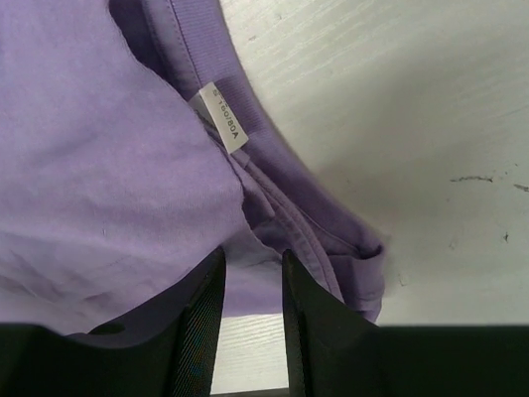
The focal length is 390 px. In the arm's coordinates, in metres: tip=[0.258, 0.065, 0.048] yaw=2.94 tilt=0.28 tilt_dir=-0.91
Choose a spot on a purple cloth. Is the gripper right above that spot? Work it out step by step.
Purple cloth: at (95, 189)
Where the gripper would land: (259, 237)
Error right in the picture ≈ -0.077 m
Error up in the picture ≈ 0.005 m
Picture right, in the arm's axes = (cos(yaw), sin(yaw)) = (cos(2.94), sin(2.94)) = (-0.980, 0.200)
Picture up, in the arm's axes = (-sin(yaw), cos(yaw)) = (-0.200, -0.980)
Move = error right × picture right + error up × picture up = -0.077 × (-0.980, 0.200) + 0.005 × (-0.200, -0.980) = (0.074, -0.020) m
New position = tip + move = (0.258, 0.065) + (0.074, -0.020) = (0.332, 0.045) m
Length of the move = √(0.074² + (-0.020)²) = 0.077 m
Lined up (within 0.02 m)? 0.077 ≥ 0.02, so no
